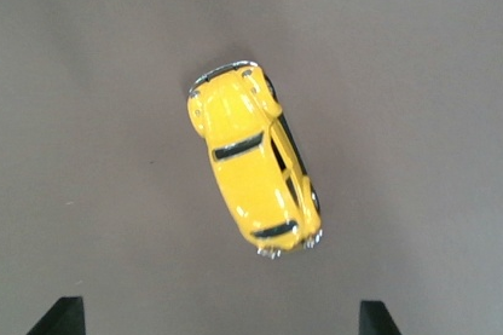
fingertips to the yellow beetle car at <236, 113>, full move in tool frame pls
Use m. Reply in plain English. 0.001 m to the right, 0.064 m up and 0.088 m forward in the hand's frame.
